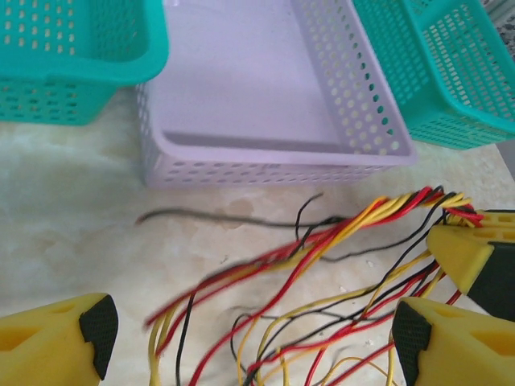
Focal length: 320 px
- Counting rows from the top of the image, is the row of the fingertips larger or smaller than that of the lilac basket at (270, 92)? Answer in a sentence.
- The row number is larger for the fingertips.
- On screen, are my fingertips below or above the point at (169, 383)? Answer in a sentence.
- In the picture, the fingertips are above the point at (169, 383).
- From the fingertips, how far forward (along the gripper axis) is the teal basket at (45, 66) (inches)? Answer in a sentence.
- The gripper's remaining advance to be level with the teal basket at (45, 66) is 3.6 in.
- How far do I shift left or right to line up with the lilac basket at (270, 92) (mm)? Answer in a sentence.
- The sideways correction needed to align the end effector with the lilac basket at (270, 92) is 18 mm right.
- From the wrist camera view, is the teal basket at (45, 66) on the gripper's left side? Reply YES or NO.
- YES.
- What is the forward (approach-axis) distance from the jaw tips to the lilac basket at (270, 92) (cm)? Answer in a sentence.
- Depth-wise, along the approach, the lilac basket at (270, 92) lies in front of the fingers by 31.4 cm.
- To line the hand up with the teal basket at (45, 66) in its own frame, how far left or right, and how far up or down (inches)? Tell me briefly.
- Shift 3.9 in left and 2.4 in up.
